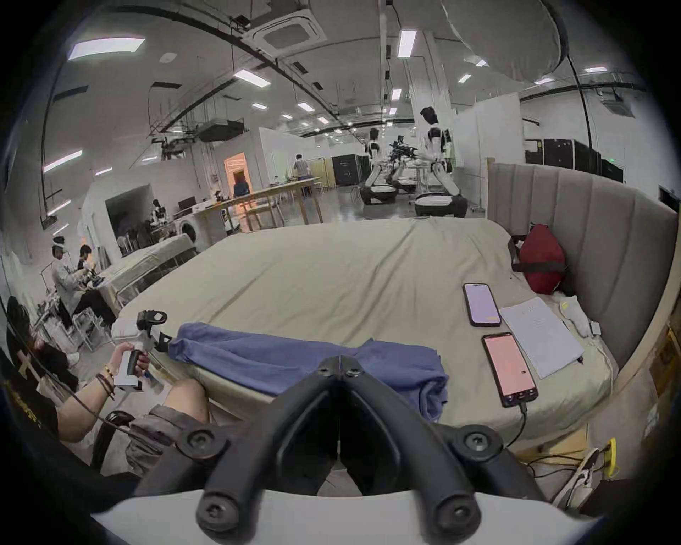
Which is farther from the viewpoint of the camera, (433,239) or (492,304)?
(433,239)

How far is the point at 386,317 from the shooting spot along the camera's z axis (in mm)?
461

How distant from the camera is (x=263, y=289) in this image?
65.6cm

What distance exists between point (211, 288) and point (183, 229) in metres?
2.71

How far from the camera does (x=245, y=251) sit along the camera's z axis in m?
1.08

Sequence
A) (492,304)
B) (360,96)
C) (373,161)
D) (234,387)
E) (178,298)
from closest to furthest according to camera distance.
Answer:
(234,387) < (492,304) < (178,298) < (373,161) < (360,96)

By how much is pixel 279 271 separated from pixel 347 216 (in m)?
2.85

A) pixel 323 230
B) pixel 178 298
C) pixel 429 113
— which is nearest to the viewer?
pixel 178 298

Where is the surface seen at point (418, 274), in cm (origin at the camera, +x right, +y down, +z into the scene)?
(24.3, 0.4, 59.8)

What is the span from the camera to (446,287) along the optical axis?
0.51 m

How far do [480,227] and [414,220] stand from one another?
397 mm

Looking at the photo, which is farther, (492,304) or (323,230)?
(323,230)

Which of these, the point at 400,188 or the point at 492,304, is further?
the point at 400,188

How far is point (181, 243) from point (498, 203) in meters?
2.84

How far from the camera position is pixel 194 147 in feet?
18.08

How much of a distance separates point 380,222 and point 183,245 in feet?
7.10

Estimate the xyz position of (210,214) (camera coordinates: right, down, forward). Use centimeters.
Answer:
(-196.8, -87.9, 256.5)

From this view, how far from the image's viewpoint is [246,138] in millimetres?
5886

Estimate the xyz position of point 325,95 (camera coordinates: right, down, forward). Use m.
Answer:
(-0.661, -7.688, 6.478)

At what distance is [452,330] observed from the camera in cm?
38.4

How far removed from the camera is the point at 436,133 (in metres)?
1.82

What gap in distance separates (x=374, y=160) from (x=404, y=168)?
1404 millimetres

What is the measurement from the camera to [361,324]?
1.490ft
